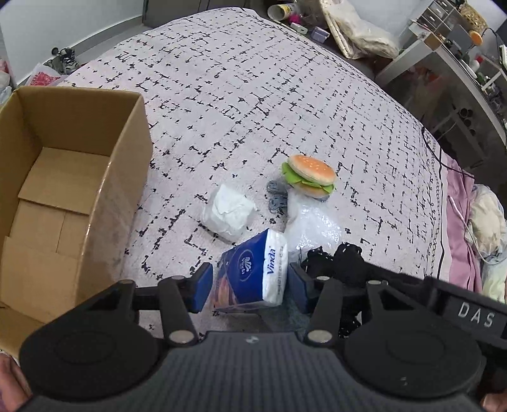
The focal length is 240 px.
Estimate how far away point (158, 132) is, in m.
0.250
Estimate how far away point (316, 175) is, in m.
0.209
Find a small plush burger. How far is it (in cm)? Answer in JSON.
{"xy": [307, 173], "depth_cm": 20.9}
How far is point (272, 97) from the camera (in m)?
0.321
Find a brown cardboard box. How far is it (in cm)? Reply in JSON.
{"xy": [76, 149], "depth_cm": 20.0}
